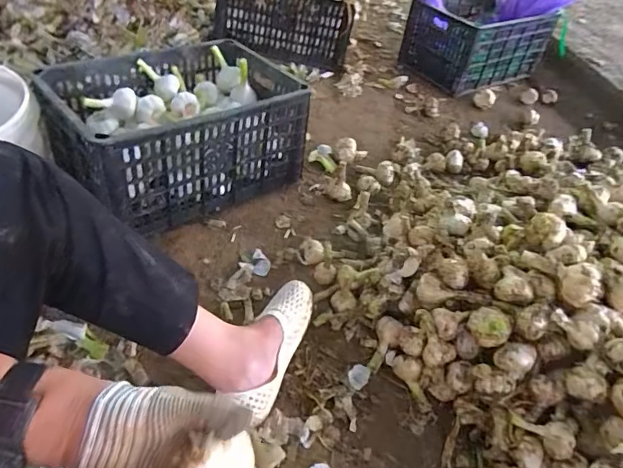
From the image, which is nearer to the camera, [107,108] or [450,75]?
[107,108]

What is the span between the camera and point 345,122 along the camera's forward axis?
1.370 metres

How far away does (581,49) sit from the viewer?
152.1cm

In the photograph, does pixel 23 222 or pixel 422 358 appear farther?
pixel 422 358

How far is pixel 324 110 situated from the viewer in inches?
54.75

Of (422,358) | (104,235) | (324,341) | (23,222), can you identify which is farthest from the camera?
(324,341)

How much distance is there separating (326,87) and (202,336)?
103.0cm

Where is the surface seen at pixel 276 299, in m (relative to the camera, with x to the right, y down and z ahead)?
(-0.055, 0.105, 0.723)

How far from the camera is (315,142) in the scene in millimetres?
1244

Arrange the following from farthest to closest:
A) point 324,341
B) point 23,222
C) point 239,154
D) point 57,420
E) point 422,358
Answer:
point 239,154, point 324,341, point 422,358, point 23,222, point 57,420

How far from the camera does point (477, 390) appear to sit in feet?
2.115

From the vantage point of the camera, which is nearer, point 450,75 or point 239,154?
point 239,154

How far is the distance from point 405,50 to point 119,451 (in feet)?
4.872

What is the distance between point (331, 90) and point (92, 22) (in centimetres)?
70.7

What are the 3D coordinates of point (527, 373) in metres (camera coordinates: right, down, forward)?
(0.303, 0.196, 0.636)

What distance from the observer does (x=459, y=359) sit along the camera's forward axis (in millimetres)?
687

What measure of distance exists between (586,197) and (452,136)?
487mm

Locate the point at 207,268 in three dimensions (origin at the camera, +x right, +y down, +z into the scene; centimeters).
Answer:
(-18.9, 6.2, 82.2)

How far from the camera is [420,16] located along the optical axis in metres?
1.442

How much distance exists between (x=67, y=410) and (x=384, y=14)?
200.1cm

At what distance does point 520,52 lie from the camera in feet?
4.896

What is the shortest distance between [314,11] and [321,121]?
1.081 feet

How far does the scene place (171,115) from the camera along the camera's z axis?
0.904 m
